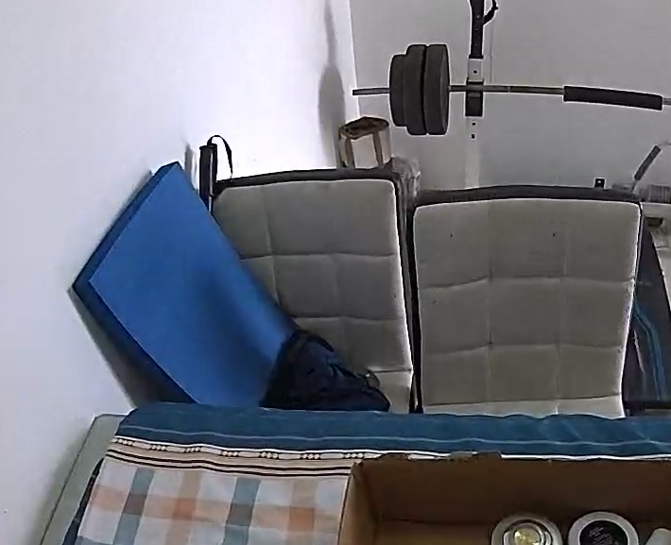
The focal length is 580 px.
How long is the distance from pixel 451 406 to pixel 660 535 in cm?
61.4

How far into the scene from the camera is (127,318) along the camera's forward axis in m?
0.808

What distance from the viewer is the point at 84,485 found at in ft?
2.217

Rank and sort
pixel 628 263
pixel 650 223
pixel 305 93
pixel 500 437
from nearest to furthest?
pixel 500 437 < pixel 628 263 < pixel 305 93 < pixel 650 223

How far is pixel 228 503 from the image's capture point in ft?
1.987

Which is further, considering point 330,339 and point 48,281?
point 330,339

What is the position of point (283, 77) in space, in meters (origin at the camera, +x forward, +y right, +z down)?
(1.512, -0.156, -0.524)

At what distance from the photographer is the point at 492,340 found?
98.4 cm

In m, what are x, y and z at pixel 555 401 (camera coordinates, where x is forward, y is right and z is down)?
(1.017, 0.410, 0.240)

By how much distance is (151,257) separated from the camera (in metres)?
0.865

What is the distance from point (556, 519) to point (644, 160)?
1916 millimetres

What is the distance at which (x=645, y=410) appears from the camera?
1.362 m

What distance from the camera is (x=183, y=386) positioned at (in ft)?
2.916

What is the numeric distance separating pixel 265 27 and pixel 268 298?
70.4 cm

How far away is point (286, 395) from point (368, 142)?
3.935 feet

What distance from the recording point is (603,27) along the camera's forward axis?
6.042 feet

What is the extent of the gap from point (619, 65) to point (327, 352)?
1.611 m

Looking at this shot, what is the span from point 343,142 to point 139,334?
1361 millimetres

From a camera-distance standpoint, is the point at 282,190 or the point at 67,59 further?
the point at 282,190

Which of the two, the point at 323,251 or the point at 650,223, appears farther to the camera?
the point at 650,223

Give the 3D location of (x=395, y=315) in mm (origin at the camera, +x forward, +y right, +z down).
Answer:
(1084, 112, 80)

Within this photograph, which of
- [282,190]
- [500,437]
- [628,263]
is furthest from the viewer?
[282,190]

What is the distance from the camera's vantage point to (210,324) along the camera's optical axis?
966 mm
